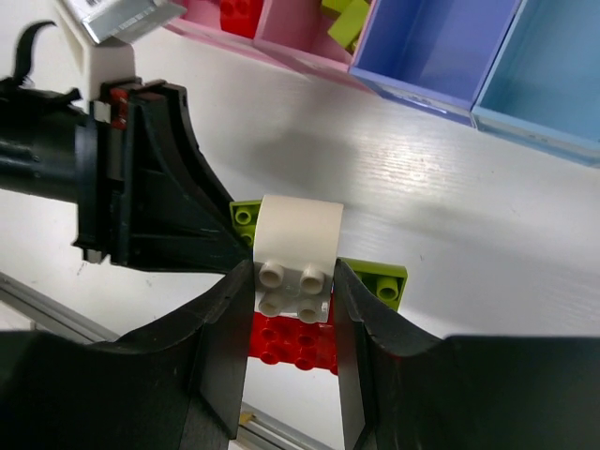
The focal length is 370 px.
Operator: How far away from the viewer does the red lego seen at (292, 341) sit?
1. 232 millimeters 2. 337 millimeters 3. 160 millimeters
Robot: 3
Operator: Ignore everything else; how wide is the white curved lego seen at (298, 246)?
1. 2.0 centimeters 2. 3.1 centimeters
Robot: 2
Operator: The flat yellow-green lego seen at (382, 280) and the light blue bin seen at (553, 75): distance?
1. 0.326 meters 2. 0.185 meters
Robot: 2
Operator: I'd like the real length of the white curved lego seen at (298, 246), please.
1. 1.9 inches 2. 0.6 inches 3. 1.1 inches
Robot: 1
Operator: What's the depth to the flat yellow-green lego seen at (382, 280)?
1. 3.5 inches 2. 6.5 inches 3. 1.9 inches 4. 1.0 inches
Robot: 2
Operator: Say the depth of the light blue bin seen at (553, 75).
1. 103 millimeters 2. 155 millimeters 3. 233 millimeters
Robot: 3
